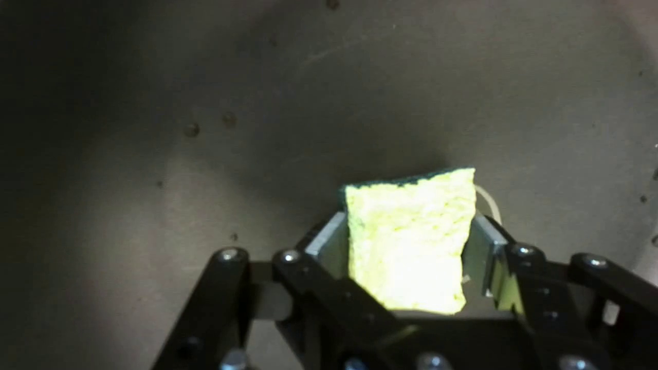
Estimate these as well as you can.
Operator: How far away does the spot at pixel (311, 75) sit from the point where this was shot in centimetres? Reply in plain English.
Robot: Roughly 13.8 cm from the viewpoint.
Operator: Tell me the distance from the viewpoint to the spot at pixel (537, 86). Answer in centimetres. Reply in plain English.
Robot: 15.4 cm.
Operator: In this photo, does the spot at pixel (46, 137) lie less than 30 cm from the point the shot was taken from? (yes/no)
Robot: yes
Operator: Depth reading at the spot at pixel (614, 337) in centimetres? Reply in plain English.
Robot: It's about 10.5 cm away.
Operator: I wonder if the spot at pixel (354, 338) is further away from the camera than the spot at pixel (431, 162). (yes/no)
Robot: no
